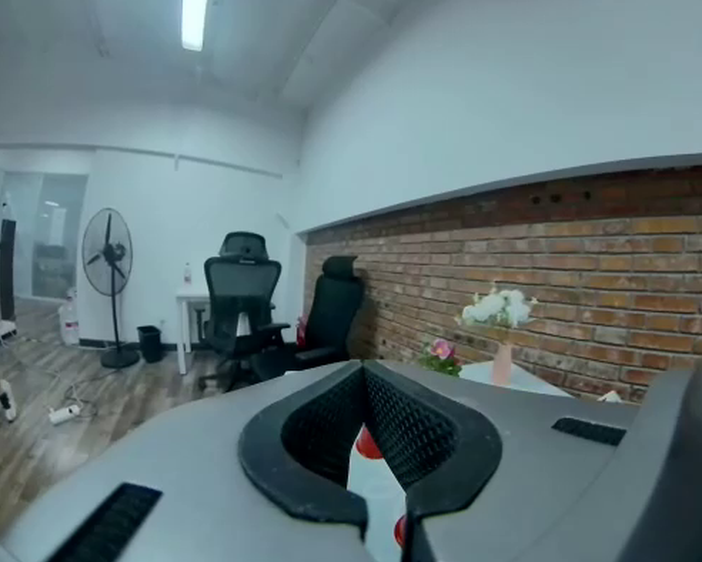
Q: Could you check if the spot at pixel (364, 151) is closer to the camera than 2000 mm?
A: yes
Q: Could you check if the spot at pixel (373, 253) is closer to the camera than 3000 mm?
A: yes
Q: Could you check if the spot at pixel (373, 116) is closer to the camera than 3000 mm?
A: yes
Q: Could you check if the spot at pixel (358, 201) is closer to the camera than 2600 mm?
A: yes
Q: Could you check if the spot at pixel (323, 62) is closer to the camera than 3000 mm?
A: yes
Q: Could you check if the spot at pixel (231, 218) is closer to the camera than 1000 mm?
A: no
